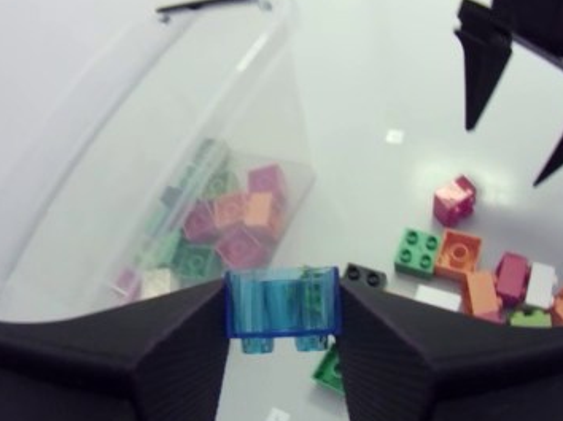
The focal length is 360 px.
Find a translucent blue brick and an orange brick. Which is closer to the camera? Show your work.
Translucent blue brick: at (282, 299), depth ≈ 9.7 cm
Orange brick: at (462, 247), depth ≈ 24.6 cm
Compare the depths: 9.7 < 24.6
Closer: translucent blue brick
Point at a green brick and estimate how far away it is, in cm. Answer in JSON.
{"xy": [419, 242], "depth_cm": 26.2}
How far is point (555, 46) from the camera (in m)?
0.163
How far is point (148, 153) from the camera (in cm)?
35.7
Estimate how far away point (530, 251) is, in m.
0.242
